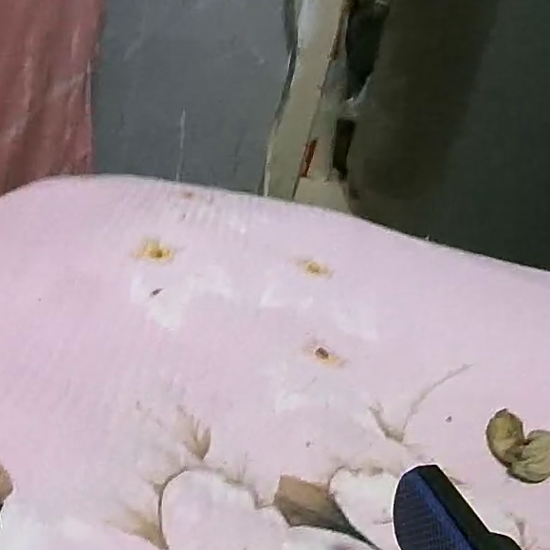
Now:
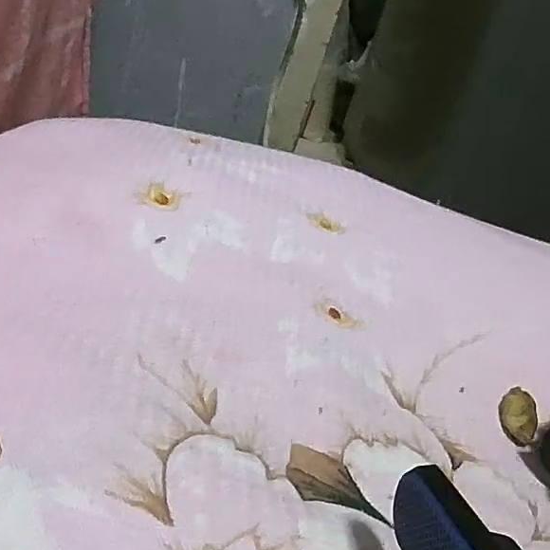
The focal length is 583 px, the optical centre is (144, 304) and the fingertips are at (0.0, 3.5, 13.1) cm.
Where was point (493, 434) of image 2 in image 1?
[480, 458]
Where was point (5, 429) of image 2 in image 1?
[15, 468]
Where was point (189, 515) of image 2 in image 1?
[183, 541]
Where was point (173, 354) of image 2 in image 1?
[168, 398]
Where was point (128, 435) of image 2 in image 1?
[127, 472]
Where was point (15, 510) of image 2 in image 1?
[25, 539]
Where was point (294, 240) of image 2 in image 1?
[284, 286]
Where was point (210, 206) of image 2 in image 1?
[202, 258]
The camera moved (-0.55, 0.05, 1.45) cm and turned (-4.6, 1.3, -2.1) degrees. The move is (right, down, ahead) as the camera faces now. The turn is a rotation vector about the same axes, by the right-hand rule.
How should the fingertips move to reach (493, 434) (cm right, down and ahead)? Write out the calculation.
In image 1: (480, 458)
Lens distortion: too large to triangulate
Depth by eye: about 16.7 cm
Right of the camera: about 11.7 cm
Down from the camera: about 4.4 cm
Offset = (right, down, depth) - fingertips = (11.7, 4.4, 16.7) - (0.0, 3.5, 13.1) = (11.7, 0.9, 3.6) cm
Would closing now pinch that exact spot? no
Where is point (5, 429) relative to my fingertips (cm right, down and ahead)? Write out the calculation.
In image 1: (15, 468)
Lens distortion: too large to triangulate
Depth by eye: about 12.7 cm
Right of the camera = (x - centre x) * depth / focal length = (5 - 144) * 12.7 / 583 = -3.0 cm
Down from the camera = (y - centre y) * depth / focal length = (429 - 304) * 12.7 / 583 = 2.7 cm
Offset = (right, down, depth) - fingertips = (-3.0, 2.7, 12.7) - (0.0, 3.5, 13.1) = (-3.0, -0.8, -0.4) cm
Would closing now pinch that exact spot? maybe
